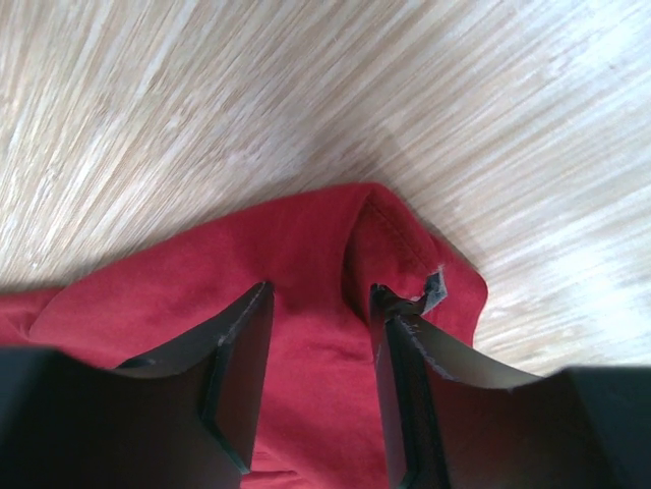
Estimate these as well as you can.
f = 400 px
In this picture, how far from the camera is the spot at [343, 442]? I need it in centimeters. No need to be exact.

24 cm

Distance of the spot at [334, 256] from the lens? I need it in centimeters. No need to be exact.

15 cm

Depth of the spot at [248, 208] from the viewer? I need it in centimeters. No need to be exact.

16 cm

How much farther than the spot at [548, 374] is the spot at [426, 254] from the camera? I need it in centimeters. No need to be exact.

11 cm

